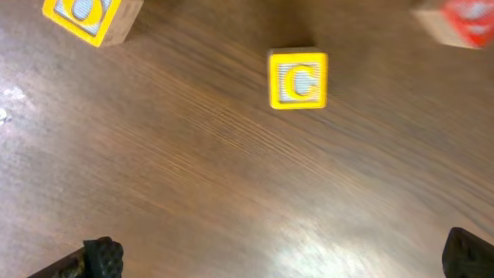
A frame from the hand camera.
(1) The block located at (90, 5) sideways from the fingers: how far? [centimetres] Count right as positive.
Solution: -9.0
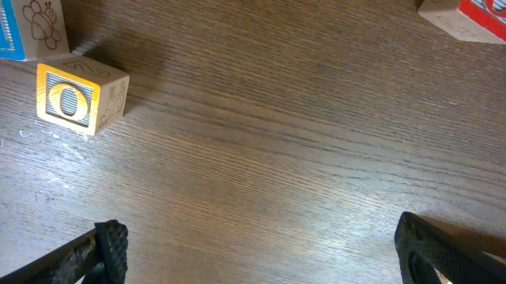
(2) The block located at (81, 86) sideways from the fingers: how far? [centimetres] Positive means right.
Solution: -8.3
